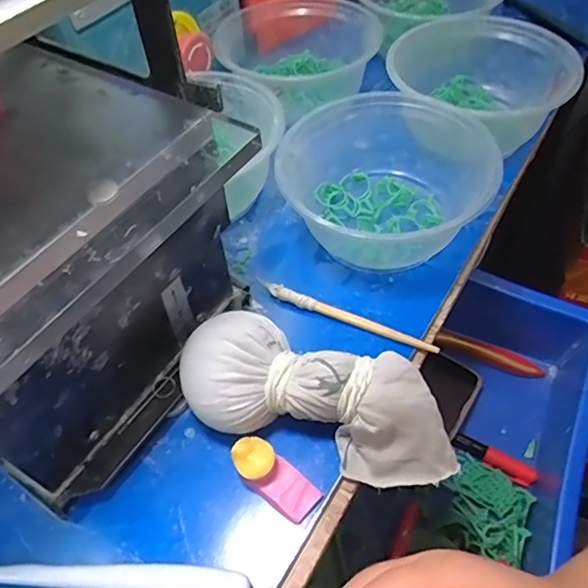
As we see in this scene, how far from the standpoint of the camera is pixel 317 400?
0.258 m

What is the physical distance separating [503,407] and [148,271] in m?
0.331

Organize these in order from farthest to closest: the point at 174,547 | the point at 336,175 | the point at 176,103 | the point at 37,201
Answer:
1. the point at 336,175
2. the point at 174,547
3. the point at 176,103
4. the point at 37,201

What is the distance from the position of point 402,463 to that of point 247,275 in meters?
0.157

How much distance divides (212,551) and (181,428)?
0.067 m

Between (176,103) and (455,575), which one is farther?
(176,103)

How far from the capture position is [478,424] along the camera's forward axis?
1.425 feet

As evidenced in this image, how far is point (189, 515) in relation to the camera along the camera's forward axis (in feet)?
0.867

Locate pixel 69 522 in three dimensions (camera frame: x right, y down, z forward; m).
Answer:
(-0.114, 0.116, 0.266)

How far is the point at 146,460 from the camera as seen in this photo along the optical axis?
284mm

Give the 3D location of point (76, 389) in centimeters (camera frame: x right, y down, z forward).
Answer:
(-10.0, 4.4, 24.2)

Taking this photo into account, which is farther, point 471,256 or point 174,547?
point 471,256

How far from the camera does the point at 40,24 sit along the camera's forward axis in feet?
0.481

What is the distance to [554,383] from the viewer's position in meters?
0.451

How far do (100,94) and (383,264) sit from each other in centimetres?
19.2

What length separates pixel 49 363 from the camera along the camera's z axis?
0.213 m

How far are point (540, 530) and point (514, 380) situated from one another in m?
0.125

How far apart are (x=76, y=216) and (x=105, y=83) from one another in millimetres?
81

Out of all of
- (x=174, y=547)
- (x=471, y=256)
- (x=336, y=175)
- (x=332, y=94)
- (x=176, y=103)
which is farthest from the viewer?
(x=332, y=94)

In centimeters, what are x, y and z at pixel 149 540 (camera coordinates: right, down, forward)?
(-7.1, 12.1, 25.8)

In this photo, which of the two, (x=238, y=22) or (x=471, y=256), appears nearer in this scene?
(x=471, y=256)

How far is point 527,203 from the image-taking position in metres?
0.772

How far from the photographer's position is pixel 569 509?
0.336 meters
